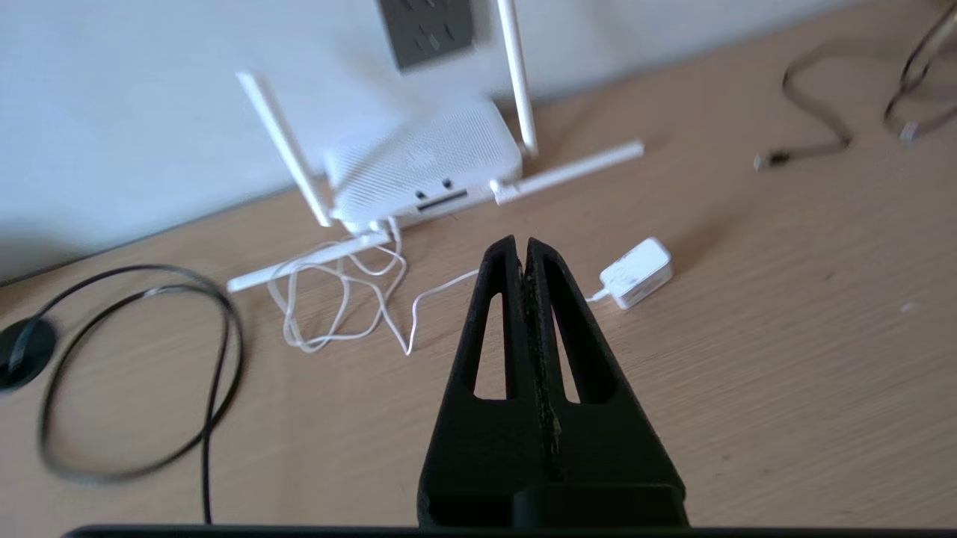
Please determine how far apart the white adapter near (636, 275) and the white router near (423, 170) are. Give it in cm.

25.1 centimeters

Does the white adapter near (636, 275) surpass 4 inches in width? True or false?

False

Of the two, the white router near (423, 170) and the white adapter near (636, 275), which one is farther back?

The white router

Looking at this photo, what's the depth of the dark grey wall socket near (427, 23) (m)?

0.470 meters

